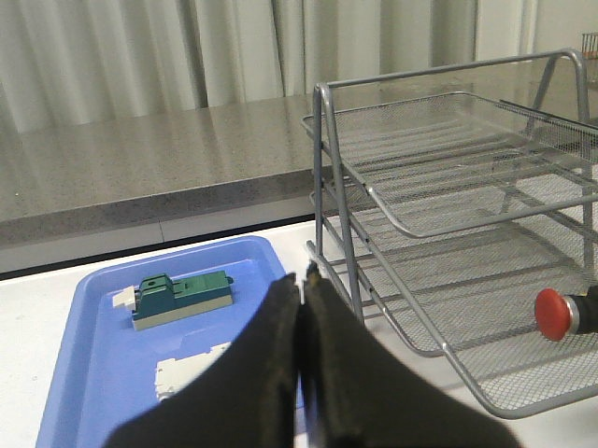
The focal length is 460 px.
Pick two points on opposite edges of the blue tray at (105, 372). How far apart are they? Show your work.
True size: about 31.9 cm
Edges: (47, 402), (243, 237)
Size in the image = sqrt((243 - 47)^2 + (402 - 237)^2) = 256 px
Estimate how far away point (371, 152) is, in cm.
59.5
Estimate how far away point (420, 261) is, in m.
0.603
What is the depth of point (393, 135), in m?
0.650
